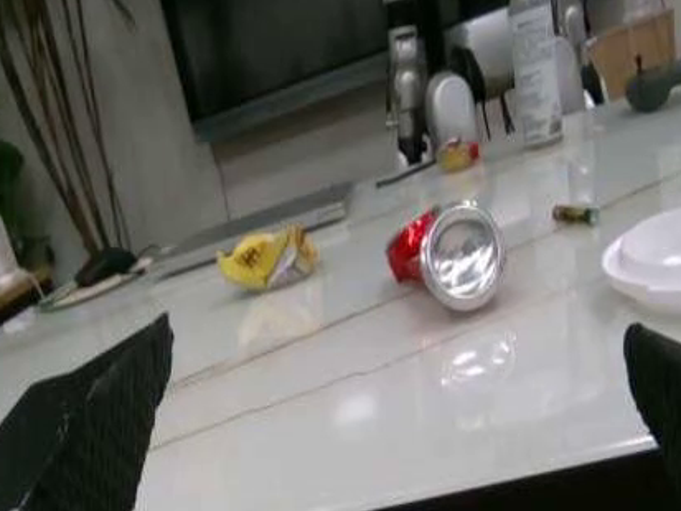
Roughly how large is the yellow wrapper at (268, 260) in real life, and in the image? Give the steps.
Actual span ≈ 9.9 cm
Edge pixels: (223, 272), (316, 248)
Span in pixels = √((316 − 223)² + (272 − 248)²) = 96 px
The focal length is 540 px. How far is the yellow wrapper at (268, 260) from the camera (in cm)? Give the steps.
Distance = focal length × actual span ÷ span in pixels = 540 × 9.9 ÷ 96 = 55.7 cm
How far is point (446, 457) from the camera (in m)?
0.244
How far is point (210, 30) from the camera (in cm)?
238.2
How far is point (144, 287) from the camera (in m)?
0.785
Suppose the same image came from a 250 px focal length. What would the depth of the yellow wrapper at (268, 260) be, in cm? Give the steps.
Distance = focal length × actual span ÷ span in pixels = 250 × 9.9 ÷ 96 = 25.8 cm
